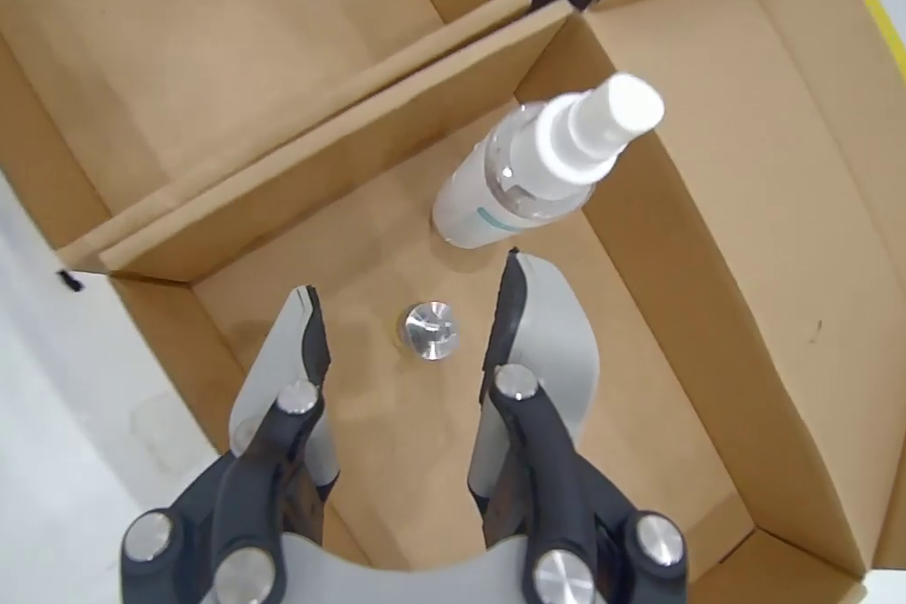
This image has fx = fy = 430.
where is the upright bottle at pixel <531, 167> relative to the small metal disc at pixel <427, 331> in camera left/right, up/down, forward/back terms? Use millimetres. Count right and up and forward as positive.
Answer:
(+29, +53, -59)
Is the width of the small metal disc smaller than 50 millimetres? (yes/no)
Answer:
Yes.
